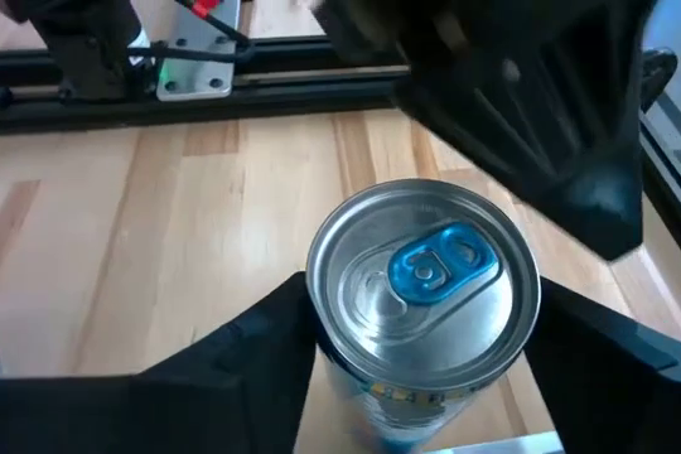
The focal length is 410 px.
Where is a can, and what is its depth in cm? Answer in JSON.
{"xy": [423, 276], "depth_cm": 9.2}
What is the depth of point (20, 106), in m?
0.282
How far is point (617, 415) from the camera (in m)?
0.067
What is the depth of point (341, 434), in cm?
19.1
